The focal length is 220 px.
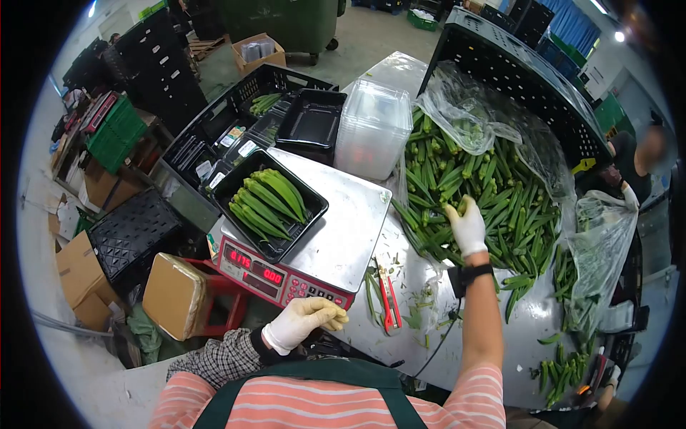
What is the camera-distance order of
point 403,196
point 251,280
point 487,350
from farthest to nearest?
point 403,196
point 251,280
point 487,350

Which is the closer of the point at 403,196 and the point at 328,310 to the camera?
the point at 328,310

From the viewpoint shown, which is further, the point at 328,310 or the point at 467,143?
the point at 467,143

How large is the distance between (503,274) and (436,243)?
269mm

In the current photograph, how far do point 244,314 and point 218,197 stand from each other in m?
0.945

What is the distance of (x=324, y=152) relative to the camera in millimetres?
487

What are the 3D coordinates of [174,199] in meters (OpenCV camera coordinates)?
(-1.392, -0.134, 1.306)

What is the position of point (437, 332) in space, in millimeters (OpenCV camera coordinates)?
(209, 282, 446)

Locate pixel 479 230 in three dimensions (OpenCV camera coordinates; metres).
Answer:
(0.245, 0.027, 0.365)

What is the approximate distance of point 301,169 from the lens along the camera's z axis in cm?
44.1

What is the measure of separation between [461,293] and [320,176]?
1.219ft

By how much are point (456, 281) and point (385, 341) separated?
0.207 m

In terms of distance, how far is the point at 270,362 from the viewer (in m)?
0.258

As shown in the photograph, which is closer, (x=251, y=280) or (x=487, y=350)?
(x=487, y=350)

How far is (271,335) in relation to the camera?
26.1 cm

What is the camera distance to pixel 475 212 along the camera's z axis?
381 millimetres

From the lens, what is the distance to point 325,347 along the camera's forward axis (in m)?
0.448

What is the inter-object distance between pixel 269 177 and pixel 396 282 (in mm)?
355

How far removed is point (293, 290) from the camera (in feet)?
1.324

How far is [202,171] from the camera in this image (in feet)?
2.030

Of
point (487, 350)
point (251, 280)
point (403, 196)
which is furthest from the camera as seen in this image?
point (403, 196)

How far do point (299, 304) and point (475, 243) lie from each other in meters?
0.319

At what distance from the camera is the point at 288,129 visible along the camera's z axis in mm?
513
